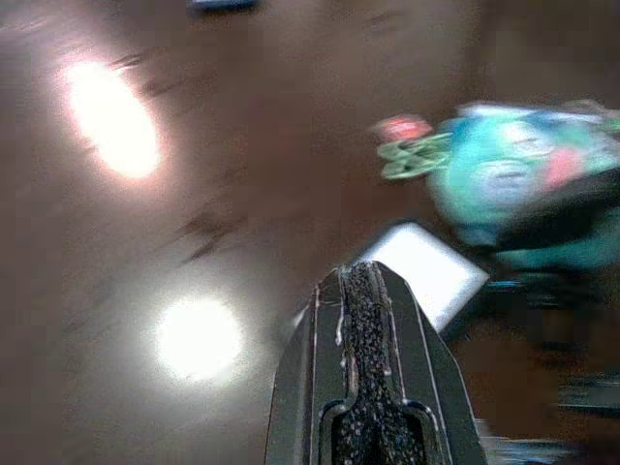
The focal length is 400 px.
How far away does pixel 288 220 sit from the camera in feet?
0.687

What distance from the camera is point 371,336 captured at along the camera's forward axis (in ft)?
0.250

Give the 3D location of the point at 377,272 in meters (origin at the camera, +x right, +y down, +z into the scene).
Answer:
(0.015, 0.010, 0.095)

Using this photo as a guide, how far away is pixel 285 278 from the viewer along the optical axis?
186 millimetres

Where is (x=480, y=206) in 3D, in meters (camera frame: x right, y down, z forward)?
(0.079, -0.012, 0.190)

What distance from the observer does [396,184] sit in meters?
0.219

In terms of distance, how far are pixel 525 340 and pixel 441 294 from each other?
2.02 inches

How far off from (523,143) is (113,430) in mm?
210

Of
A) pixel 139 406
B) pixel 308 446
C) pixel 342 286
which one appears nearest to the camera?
pixel 308 446

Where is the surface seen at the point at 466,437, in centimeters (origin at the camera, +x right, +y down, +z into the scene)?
(2.3, 3.2, 6.1)

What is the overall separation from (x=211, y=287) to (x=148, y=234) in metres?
0.053

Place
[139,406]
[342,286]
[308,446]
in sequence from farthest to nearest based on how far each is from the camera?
[139,406], [342,286], [308,446]

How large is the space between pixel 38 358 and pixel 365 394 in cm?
16.6

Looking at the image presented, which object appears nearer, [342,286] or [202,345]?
[342,286]

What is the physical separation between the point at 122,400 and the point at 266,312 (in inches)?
2.59

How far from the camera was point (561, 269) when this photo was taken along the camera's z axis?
0.197m

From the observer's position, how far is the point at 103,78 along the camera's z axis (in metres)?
0.328

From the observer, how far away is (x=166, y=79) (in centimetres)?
31.7

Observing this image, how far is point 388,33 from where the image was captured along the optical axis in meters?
0.338

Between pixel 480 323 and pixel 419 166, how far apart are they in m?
0.091

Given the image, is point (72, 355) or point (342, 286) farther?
point (72, 355)

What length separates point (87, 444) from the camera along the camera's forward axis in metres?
0.146

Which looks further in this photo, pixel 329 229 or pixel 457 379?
pixel 329 229
